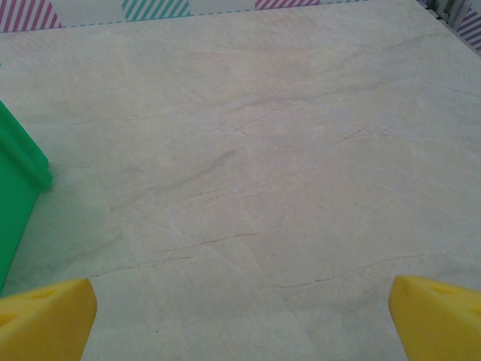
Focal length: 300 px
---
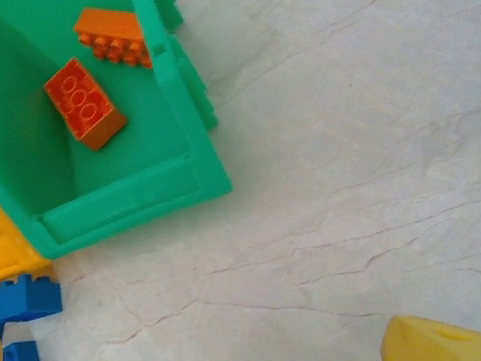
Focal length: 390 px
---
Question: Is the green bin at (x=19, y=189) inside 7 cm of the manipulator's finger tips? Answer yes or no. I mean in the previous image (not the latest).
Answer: no

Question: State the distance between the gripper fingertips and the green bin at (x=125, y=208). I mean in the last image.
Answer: 12.2 cm

